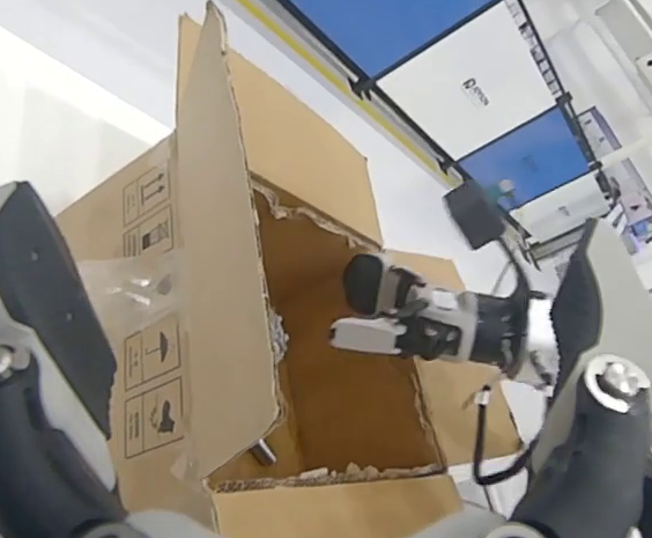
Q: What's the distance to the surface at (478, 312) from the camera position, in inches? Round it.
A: Around 17 in.
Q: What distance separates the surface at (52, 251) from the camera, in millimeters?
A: 104 mm from the camera.
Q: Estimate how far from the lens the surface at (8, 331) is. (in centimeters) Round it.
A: 8 cm.
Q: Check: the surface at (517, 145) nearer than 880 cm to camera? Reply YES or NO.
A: YES
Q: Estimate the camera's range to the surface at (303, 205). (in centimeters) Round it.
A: It's about 51 cm away.
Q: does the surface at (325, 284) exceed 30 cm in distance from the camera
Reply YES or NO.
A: YES
